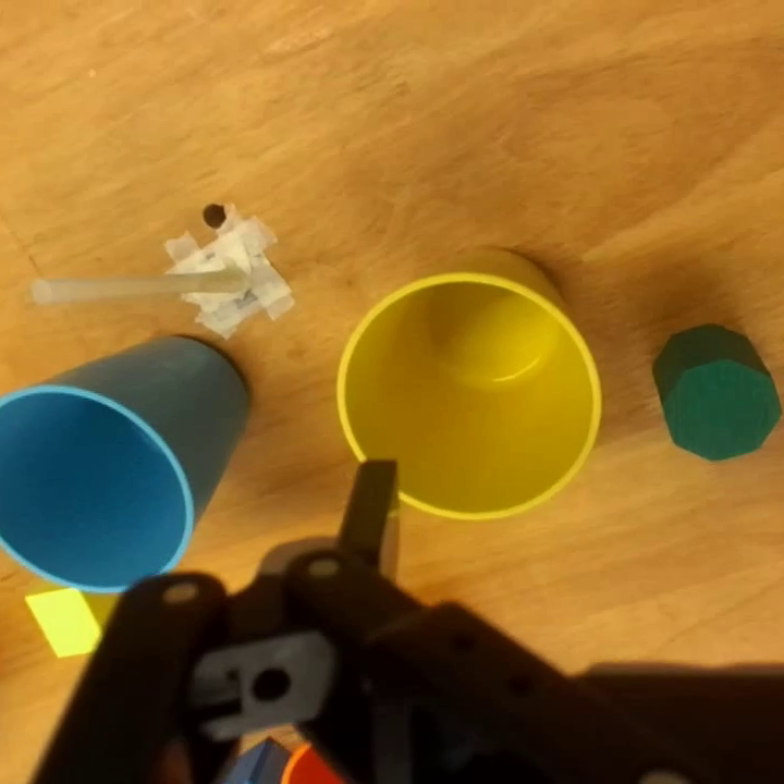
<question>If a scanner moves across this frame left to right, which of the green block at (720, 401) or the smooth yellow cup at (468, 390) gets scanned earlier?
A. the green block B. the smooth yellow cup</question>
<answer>B.</answer>
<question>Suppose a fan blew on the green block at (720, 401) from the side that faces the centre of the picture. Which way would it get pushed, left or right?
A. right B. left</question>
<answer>A.</answer>
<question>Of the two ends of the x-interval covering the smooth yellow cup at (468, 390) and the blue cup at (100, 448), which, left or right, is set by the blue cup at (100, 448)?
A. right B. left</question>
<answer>B.</answer>
